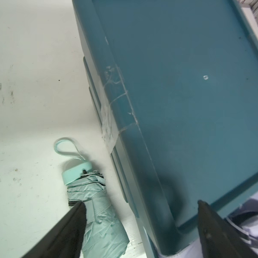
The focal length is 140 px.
left or right of the gripper, the mint-green folded umbrella near (97,212)?
left
What is the depth gap between the gripper fingertips and the mint-green folded umbrella near (97,212), along the approach direction only?
9.3 cm
vertical distance from gripper axis to the mint-green folded umbrella near (97,212) (gripper frame)?
13.9 cm down
